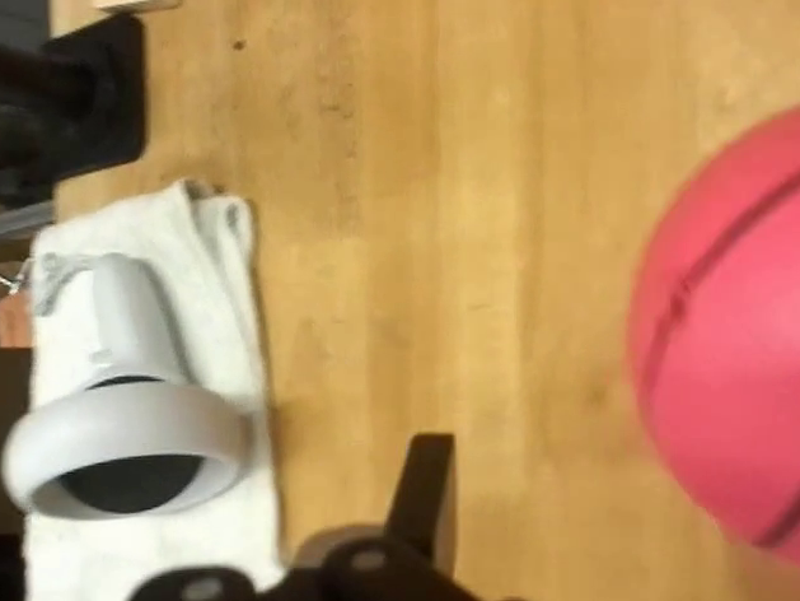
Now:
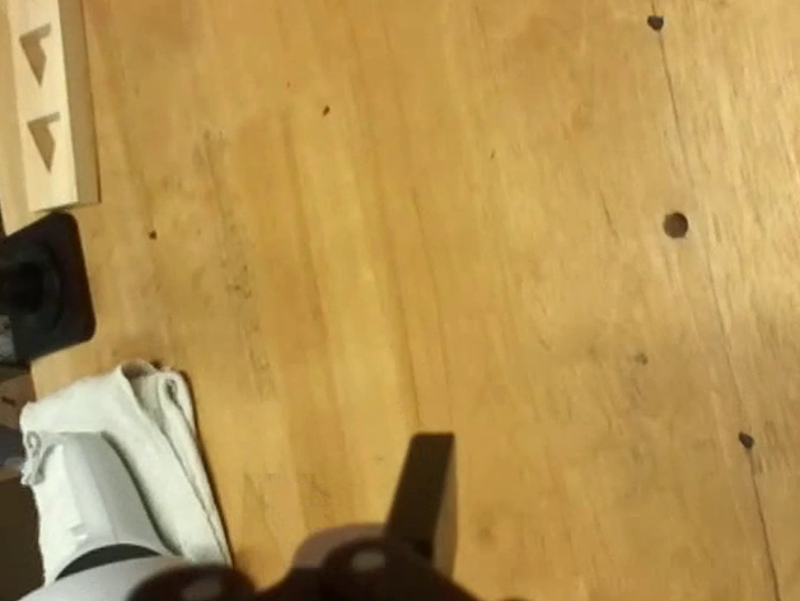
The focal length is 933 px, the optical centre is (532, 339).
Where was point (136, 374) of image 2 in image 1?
[194, 195]
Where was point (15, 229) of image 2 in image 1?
[67, 31]
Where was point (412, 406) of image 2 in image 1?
[531, 248]
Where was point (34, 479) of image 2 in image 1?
[42, 309]
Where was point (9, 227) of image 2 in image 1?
[59, 29]
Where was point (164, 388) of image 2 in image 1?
[224, 214]
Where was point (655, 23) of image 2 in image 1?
out of view
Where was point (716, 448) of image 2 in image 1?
out of view
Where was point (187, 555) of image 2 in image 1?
[219, 402]
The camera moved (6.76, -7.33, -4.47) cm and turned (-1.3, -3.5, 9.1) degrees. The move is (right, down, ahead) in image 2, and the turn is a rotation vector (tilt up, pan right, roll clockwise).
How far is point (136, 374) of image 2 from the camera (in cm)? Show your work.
In image 1: (194, 195)
Lens distortion: small
With the camera's turn undone = (194, 195) rotated by (1.3, 3.5, -9.1) degrees = (236, 226)
Parallax in y = 226 − 374 = -148 px
Pixels from centre = 226 − 339 = -113 px
Depth = (focal length × move down − pixels from centre × move ahead) ÷ parallax = (933 × (-7.33) − (-113) × (-4.47)) ÷ (-148) = (-6838.89 − 505.11) ÷ (-148) = -7344 ÷ (-148) = 49.6 cm
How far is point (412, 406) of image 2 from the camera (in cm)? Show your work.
In image 1: (531, 248)
Lens distortion: small
With the camera's turn undone = (531, 248) rotated by (1.3, 3.5, -9.1) degrees = (572, 223)
Parallax in y = 223 − 406 = -183 px
Pixels from centre = 223 − 339 = -116 px
Depth = (focal length × move down − pixels from centre × move ahead) ÷ parallax = (933 × (-7.33) − (-116) × (-4.47)) ÷ (-183) = (-6838.89 − 518.52) ÷ (-183) = -7357.41 ÷ (-183) = 40.2 cm
